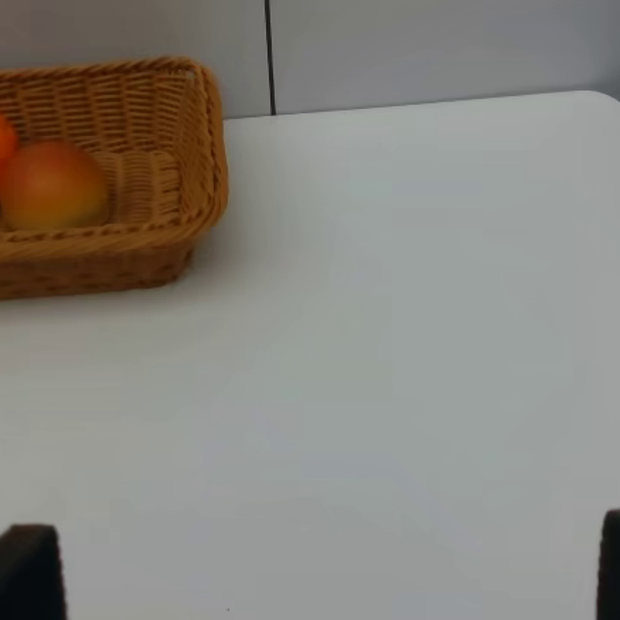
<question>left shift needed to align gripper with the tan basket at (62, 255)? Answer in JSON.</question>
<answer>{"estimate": true}</answer>
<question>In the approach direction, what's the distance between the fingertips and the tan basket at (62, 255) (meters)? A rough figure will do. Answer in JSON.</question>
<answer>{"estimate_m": 0.37}</answer>
